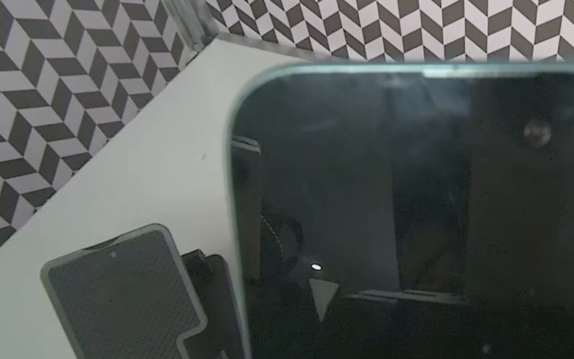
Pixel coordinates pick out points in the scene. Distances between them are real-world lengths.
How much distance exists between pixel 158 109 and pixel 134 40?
0.103m

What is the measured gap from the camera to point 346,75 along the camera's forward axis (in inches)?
2.54

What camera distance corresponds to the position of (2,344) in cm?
46.4

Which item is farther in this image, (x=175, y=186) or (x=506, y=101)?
(x=175, y=186)

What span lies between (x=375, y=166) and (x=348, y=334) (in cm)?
2.3

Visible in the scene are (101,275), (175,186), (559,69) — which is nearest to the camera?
(559,69)

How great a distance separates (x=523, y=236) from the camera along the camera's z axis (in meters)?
0.055

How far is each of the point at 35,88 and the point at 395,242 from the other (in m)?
0.597

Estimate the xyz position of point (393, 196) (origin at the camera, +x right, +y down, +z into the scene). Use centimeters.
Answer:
(1.4, 0.2, 6.2)

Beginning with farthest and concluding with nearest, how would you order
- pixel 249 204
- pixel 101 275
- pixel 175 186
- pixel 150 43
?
1. pixel 150 43
2. pixel 175 186
3. pixel 101 275
4. pixel 249 204

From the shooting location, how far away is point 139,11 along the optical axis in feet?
2.177

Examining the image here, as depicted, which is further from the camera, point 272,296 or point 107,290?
point 107,290

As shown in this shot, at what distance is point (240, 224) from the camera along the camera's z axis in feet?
0.243

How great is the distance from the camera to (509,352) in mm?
58

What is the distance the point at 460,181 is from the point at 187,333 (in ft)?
0.996

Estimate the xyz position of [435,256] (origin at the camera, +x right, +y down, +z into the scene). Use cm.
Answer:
(1.9, 0.9, 6.0)

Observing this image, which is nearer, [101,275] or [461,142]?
[461,142]

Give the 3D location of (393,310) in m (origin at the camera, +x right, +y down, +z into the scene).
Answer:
(0.014, 0.017, 0.065)

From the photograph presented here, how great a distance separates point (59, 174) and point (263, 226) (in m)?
0.606

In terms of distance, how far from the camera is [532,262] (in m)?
0.055

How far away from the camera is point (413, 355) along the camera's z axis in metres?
0.065

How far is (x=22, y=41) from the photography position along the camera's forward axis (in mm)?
586
